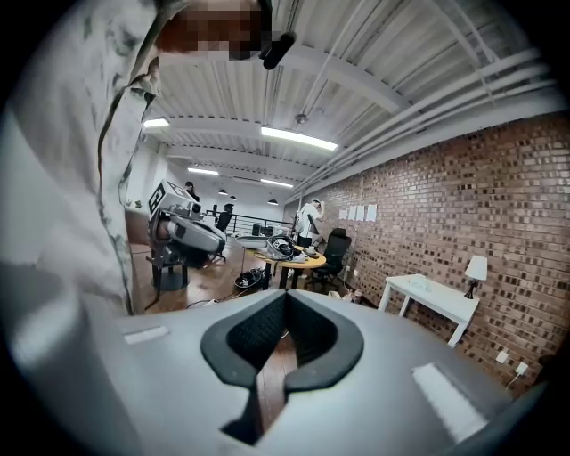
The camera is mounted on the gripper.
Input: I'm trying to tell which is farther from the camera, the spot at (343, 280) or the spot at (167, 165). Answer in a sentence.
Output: The spot at (167, 165) is further away.
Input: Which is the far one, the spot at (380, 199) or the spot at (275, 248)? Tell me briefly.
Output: Farther: the spot at (380, 199)
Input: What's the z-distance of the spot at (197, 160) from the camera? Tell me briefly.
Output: Estimated at 4.11 m.
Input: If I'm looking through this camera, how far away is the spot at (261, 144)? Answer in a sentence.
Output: The depth is 3.12 m.
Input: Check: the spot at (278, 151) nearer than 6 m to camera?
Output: Yep.
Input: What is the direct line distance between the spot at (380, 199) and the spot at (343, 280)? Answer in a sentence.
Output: My estimate is 1.66 m.
